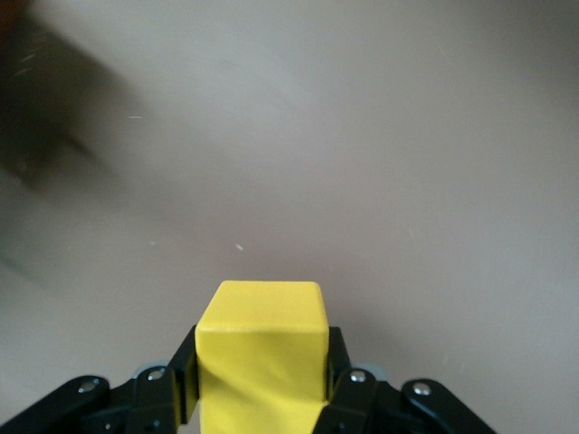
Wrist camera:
<question>Quick check: how far is the point at (55, 134) from the point at (194, 348) (centimeters)? Digits only.</question>
<answer>38.6</answer>
<question>Point to the block.</question>
<answer>(263, 352)</answer>
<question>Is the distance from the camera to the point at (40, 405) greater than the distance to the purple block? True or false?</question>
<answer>Not in this picture</answer>
<question>Depth estimate for the point at (293, 398), please. Give it in centimeters. Digits only.</question>
<answer>13.4</answer>
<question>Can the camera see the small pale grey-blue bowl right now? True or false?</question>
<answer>False</answer>
